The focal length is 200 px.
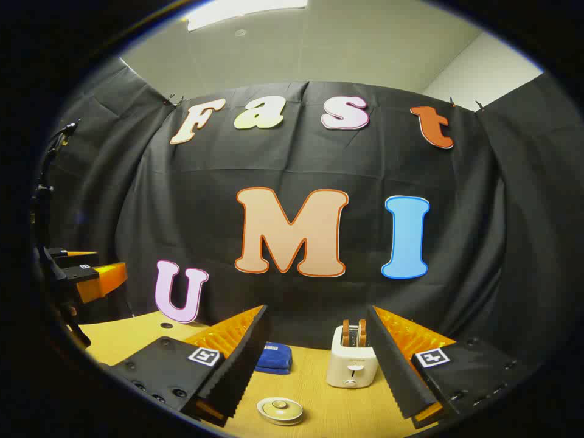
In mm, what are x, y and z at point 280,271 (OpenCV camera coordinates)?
(-44, 209, 669)

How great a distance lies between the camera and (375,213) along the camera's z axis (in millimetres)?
616

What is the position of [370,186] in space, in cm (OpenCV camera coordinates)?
(27.1, -13.2, 63.6)

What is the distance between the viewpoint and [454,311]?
1.411 feet

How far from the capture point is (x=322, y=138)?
2.352 ft

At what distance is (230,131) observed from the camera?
2.671 feet

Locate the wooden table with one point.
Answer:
[328, 420]

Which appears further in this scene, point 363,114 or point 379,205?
point 363,114

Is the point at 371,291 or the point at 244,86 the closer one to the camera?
the point at 371,291

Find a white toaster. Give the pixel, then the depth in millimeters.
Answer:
(351,362), 310 millimeters

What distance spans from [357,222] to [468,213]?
43.5 centimetres

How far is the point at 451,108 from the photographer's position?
2.053 feet

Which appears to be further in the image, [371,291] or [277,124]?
[277,124]

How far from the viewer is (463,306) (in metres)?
0.418

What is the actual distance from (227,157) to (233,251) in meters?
0.440

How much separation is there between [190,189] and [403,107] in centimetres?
109.7

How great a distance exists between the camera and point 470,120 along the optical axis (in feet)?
1.872

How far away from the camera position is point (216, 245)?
0.745 meters

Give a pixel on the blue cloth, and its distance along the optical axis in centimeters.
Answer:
(274, 358), 46.6 centimeters

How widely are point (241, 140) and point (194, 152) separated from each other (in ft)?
0.924

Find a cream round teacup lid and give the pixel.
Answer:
[280, 410]
